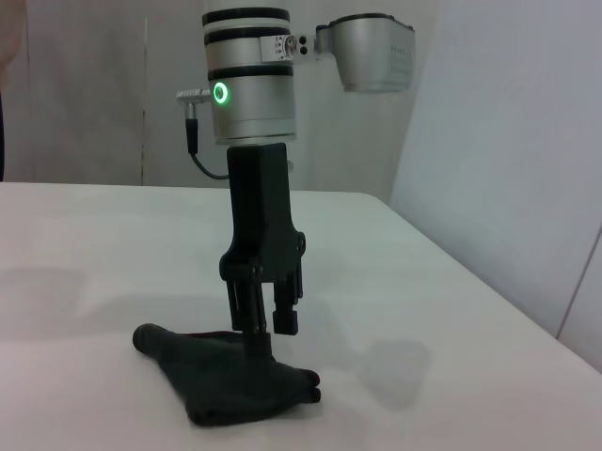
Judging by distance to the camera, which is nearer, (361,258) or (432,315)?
(432,315)

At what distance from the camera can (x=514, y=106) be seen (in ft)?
2.243

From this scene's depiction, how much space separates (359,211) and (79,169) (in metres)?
1.220

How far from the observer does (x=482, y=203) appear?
73.1 cm

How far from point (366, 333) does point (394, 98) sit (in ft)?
2.225

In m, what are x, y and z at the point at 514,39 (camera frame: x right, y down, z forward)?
(0.246, -0.223, 0.682)

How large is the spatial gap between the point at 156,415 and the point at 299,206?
1.503ft

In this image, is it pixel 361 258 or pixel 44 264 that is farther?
pixel 361 258

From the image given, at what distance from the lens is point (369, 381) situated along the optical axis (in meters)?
0.471

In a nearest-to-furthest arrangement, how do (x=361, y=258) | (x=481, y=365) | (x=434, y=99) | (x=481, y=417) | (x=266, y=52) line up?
1. (x=266, y=52)
2. (x=481, y=417)
3. (x=481, y=365)
4. (x=361, y=258)
5. (x=434, y=99)

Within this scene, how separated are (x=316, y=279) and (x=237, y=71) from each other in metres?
0.333

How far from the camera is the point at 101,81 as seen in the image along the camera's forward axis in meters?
1.665

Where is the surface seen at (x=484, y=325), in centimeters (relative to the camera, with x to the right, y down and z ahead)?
(18.2, 10.1, 58.8)

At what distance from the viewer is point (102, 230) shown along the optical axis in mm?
644

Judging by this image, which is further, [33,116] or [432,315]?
[33,116]

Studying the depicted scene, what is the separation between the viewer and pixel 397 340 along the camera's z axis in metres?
0.535

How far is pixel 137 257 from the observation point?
600mm

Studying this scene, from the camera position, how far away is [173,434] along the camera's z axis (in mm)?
382

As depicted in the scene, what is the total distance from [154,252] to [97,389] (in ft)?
0.749

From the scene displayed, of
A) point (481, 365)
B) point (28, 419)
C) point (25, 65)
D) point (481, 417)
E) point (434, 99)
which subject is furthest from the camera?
point (25, 65)

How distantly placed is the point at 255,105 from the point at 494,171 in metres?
0.464

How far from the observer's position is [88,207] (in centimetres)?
69.7

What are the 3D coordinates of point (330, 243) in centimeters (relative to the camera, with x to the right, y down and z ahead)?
(2.9, 2.1, 71.3)
